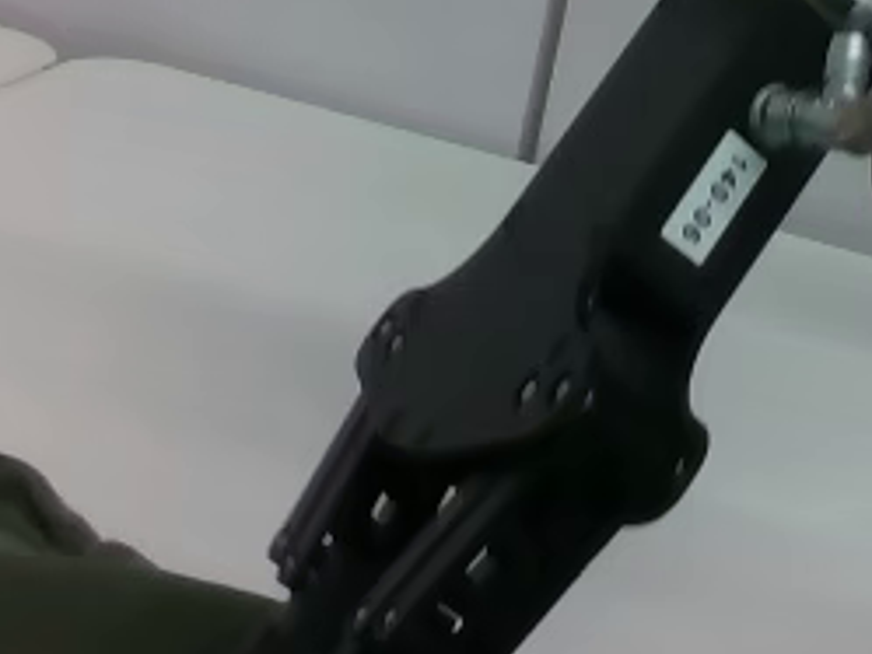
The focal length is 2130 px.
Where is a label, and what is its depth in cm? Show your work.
Position in the image: (698, 225)
Edge pixels: (681, 250), (747, 148)
Apparent size = √((747 − 681)² + (250 − 148)²) = 121 px
Actual size ≈ 2.1 cm
Distance from the camera = focal length × actual size ÷ apparent size = 2130 × 2.1 ÷ 121 = 37.0 cm
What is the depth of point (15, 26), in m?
0.846
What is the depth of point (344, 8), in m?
0.819
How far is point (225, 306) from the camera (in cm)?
62.6
